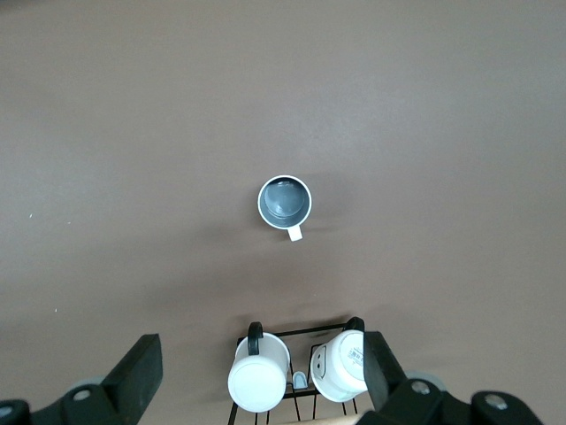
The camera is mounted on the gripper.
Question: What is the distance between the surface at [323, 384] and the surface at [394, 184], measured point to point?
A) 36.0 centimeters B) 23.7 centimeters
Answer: A)

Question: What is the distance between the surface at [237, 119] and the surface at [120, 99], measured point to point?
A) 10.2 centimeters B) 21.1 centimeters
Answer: B)

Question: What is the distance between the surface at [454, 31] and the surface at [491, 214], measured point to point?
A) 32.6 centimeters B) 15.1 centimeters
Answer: A)

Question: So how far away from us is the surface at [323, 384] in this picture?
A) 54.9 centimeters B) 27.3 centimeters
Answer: A)

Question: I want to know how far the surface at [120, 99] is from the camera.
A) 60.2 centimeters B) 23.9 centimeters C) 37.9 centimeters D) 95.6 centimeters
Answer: A)

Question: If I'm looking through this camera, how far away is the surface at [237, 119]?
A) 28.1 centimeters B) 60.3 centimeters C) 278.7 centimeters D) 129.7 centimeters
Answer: B)

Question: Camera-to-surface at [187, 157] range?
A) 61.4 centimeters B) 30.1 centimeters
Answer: A)

